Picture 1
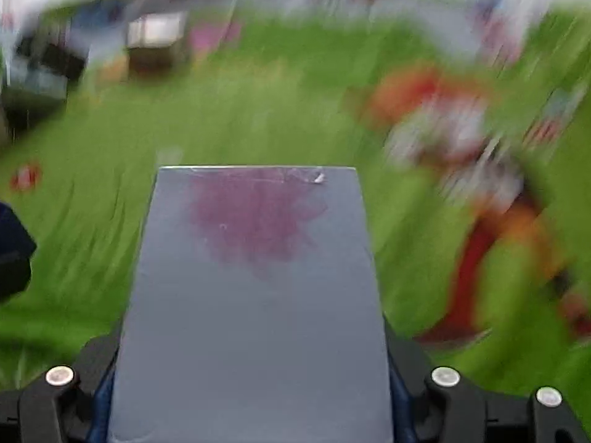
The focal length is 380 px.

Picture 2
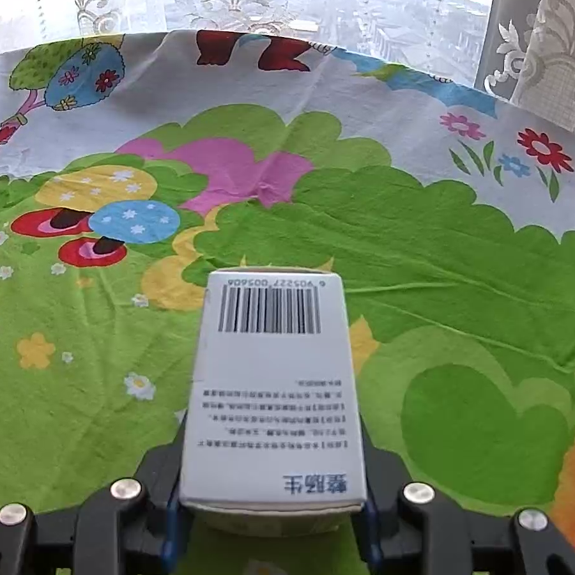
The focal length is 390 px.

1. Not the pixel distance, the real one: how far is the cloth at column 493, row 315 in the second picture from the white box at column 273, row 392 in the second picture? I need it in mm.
115 mm
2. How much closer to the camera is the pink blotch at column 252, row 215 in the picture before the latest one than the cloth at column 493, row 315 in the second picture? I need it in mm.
46 mm
